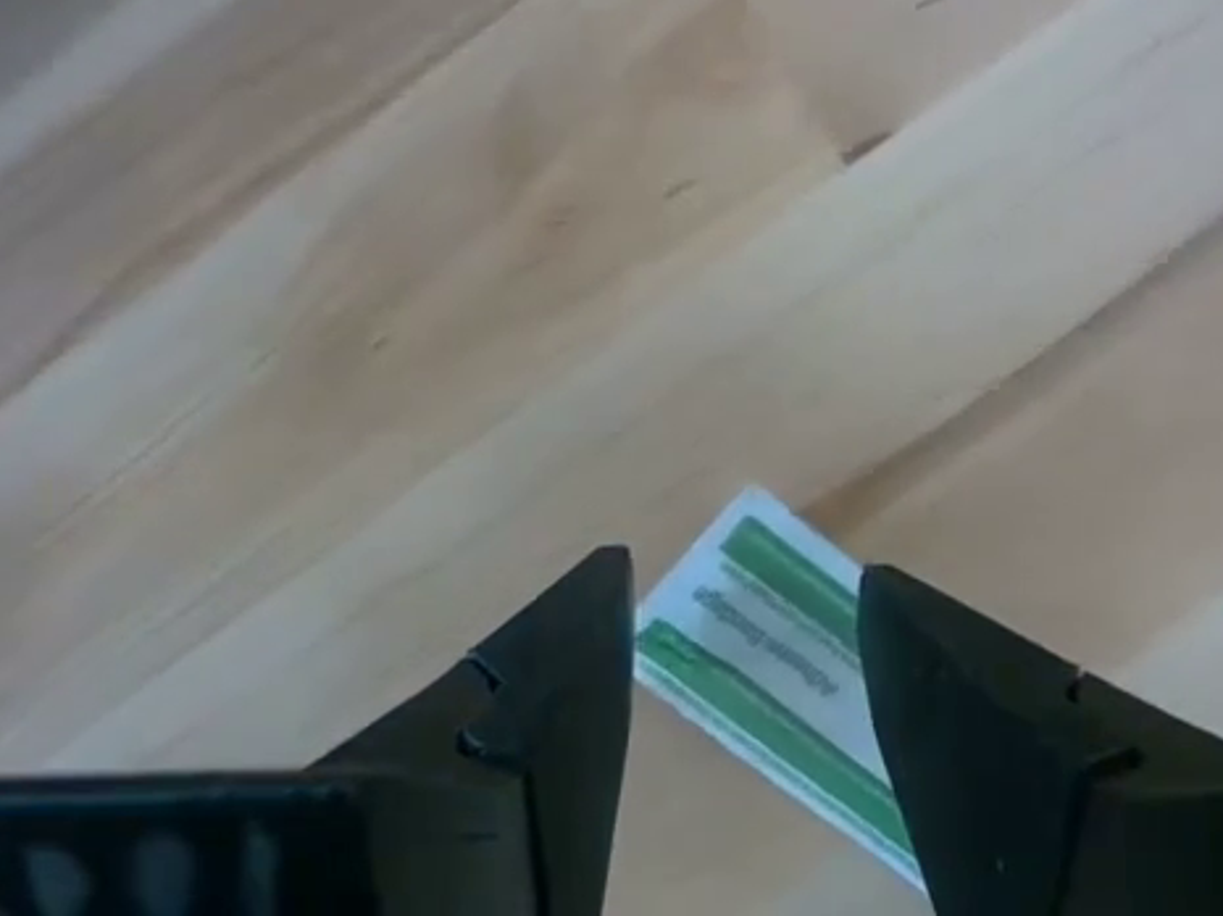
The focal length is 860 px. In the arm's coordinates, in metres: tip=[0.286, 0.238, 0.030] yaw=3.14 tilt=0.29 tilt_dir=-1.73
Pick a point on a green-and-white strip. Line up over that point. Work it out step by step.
Green-and-white strip: at (748, 661)
Spot straight below the gripper: (731, 568)
Error right in the image: about 0.003 m
Error up in the image: about -0.016 m
Image right, in the arm's axes = (cos(yaw), sin(yaw)) = (cos(3.14), sin(3.14)) = (-1.000, 0.002)
Image up, in the arm's axes = (-sin(yaw), cos(yaw)) = (-0.002, -1.000)
Move = error right * image right + error up * image up = 0.003 * (-1.000, 0.002) + (-0.016) * (-0.002, -1.000) = (-0.003, 0.016) m
Target = tip + move = (0.286, 0.238) + (-0.003, 0.016) = (0.283, 0.254) m
Length of the move = sqrt((-0.003)^2 + 0.016^2) = 0.016 m
Lined up to begin with (within 0.02 m)? 0.016 < 0.02, so yes
